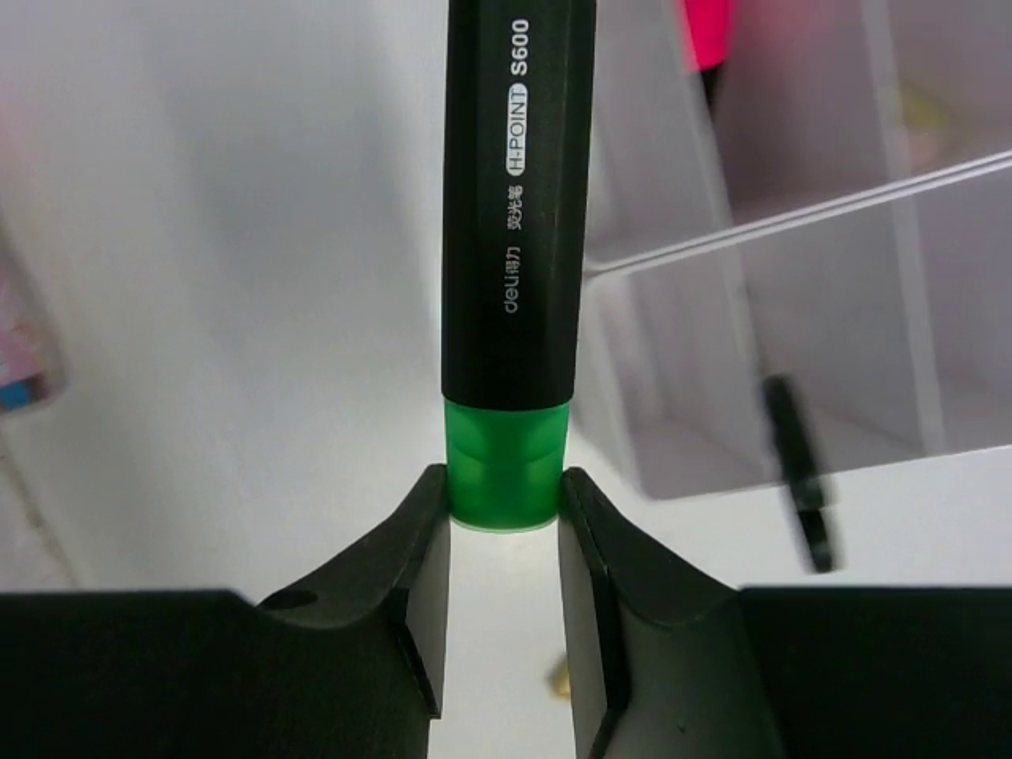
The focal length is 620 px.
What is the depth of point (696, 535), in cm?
33.6
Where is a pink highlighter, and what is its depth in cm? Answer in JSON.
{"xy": [712, 40], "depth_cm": 22.1}
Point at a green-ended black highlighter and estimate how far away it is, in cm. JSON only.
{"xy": [522, 54], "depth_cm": 9.8}
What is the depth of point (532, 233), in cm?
10.8
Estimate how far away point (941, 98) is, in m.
0.217
